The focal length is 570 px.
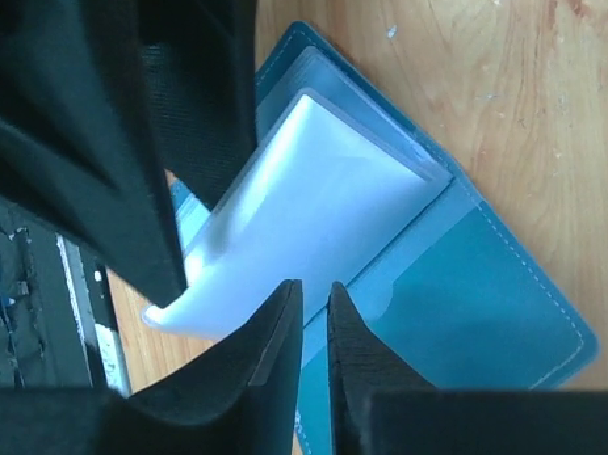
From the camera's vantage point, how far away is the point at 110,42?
113mm

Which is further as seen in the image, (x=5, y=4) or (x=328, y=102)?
(x=328, y=102)

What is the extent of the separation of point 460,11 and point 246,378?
152mm

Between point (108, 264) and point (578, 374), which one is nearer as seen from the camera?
point (108, 264)

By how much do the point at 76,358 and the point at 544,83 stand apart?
0.245 meters

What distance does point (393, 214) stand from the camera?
7.62 inches

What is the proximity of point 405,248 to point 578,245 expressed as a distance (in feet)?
0.194

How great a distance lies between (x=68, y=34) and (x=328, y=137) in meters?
0.092

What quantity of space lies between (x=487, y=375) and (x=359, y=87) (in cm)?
10.8

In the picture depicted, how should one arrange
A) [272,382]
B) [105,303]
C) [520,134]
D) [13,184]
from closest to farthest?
1. [272,382]
2. [13,184]
3. [520,134]
4. [105,303]

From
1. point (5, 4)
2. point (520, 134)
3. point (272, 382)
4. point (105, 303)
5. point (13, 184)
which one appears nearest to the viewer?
point (272, 382)

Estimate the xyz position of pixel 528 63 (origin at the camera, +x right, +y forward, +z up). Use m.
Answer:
(0.074, 0.182, 0.054)

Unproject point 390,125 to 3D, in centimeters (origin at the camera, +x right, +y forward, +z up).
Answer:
(3.0, 19.0, 3.5)

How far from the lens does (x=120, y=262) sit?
0.152 m

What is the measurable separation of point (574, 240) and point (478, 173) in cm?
4.0

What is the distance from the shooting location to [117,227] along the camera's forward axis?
145 millimetres

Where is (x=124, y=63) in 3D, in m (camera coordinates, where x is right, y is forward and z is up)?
(-0.037, 0.118, 0.034)

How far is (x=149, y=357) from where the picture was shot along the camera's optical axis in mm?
268

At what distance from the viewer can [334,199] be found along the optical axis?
0.189m

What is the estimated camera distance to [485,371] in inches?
7.39

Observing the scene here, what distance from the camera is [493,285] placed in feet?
0.620

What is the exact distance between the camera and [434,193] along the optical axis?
193mm

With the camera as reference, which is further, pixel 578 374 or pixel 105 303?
pixel 105 303
